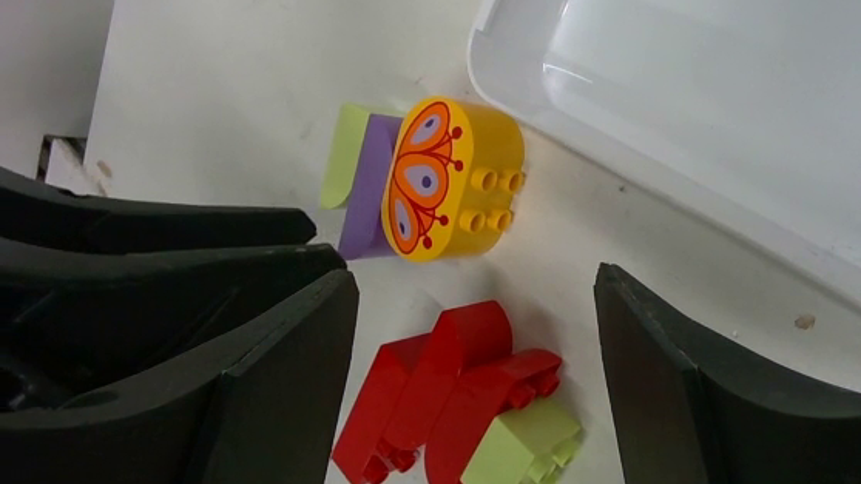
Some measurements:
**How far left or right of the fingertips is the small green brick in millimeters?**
15 millimetres right

